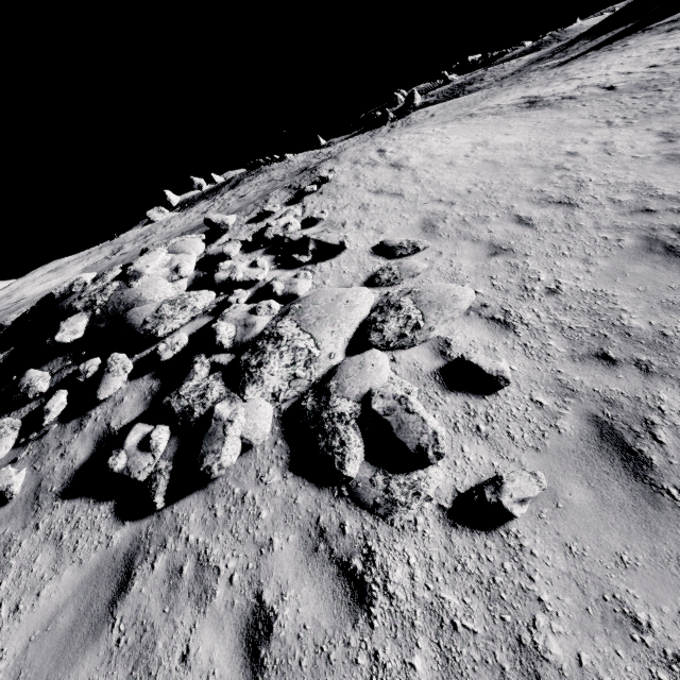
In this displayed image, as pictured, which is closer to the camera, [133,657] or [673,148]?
[133,657]

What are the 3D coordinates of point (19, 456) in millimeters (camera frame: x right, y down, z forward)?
(-5598, 2033, 5941)

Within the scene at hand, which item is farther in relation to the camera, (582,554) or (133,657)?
(133,657)

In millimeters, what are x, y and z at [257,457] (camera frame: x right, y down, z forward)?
(-1136, 1620, 4691)

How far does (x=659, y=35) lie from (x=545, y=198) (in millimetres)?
28537

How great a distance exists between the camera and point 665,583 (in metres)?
2.76

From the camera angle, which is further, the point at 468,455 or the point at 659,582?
the point at 468,455

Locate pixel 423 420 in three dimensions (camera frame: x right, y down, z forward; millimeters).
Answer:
(1015, 976, 4137)

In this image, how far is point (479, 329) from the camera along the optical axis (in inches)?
212

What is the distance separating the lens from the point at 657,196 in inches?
267

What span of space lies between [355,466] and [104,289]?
776 centimetres

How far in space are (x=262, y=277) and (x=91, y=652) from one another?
20.6 ft

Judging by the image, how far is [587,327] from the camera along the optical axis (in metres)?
4.93

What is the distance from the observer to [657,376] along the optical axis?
4.07 metres

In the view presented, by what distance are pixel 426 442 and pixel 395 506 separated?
2.56 ft

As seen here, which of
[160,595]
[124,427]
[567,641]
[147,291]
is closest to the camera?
[567,641]

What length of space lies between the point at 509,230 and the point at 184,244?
8.16 m

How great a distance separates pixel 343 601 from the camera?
3.27 metres

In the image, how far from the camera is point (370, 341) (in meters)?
5.49

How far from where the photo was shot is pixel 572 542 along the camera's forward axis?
3.16 m

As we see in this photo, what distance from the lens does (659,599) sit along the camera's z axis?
2707mm

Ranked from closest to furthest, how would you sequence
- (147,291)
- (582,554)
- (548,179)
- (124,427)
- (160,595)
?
(582,554), (160,595), (124,427), (147,291), (548,179)

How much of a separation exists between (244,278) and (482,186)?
6.64m
